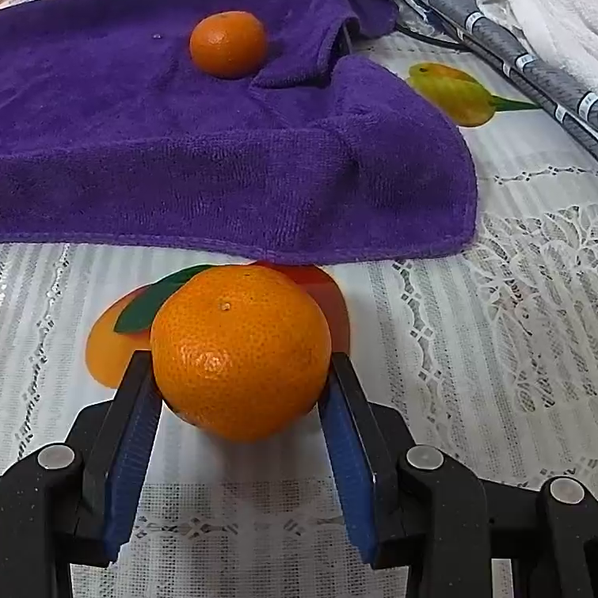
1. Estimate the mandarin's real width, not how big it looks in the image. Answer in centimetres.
3.9 cm.
